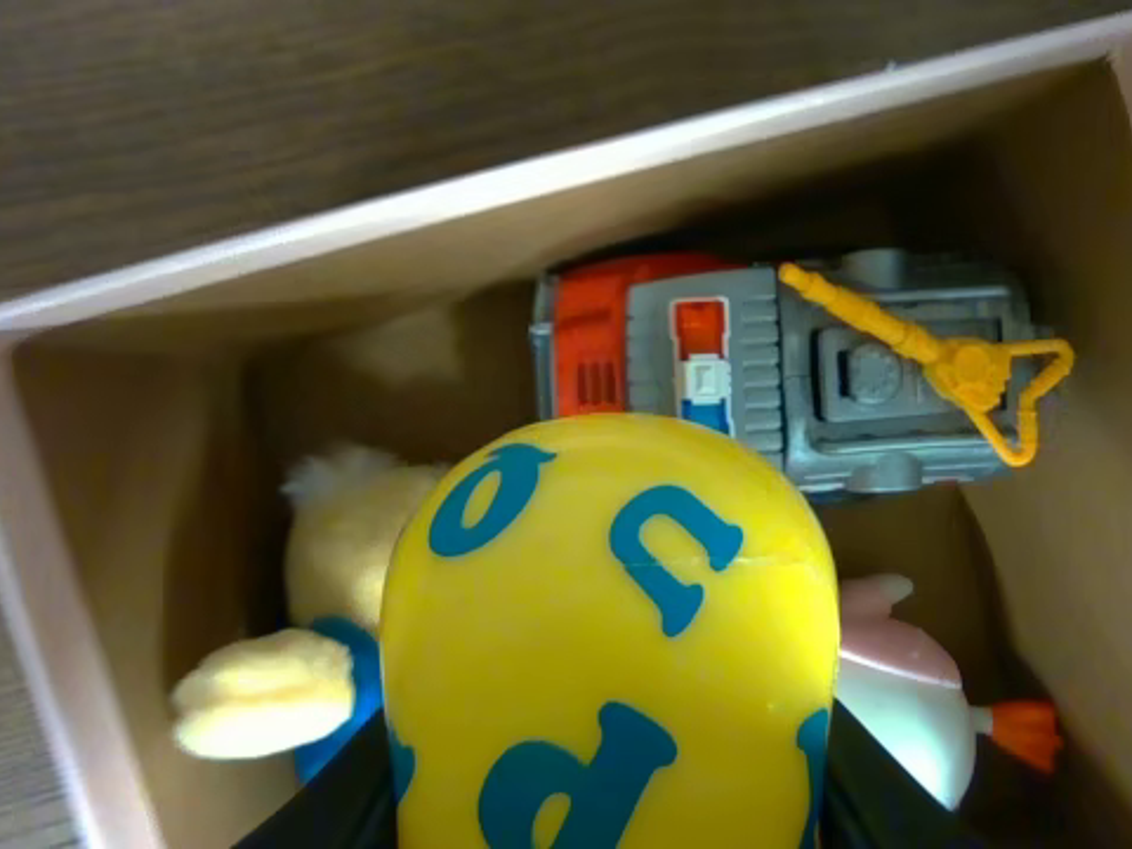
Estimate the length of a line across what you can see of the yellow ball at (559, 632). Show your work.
Actual span ~ 4.5 cm
Edges: (380, 632), (838, 632)
Apparent span = 838 - 380 = 458 px
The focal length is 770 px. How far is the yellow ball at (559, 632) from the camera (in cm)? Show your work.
Depth = focal length * actual span / apparent span = 770 * 4.5 / 458 = 7.6 cm
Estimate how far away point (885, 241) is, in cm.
21.5
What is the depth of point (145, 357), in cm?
15.2
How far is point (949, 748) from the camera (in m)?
0.170
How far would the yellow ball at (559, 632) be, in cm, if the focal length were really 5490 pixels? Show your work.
Depth = focal length * actual span / apparent span = 5490 * 4.5 / 458 = 53.9 cm
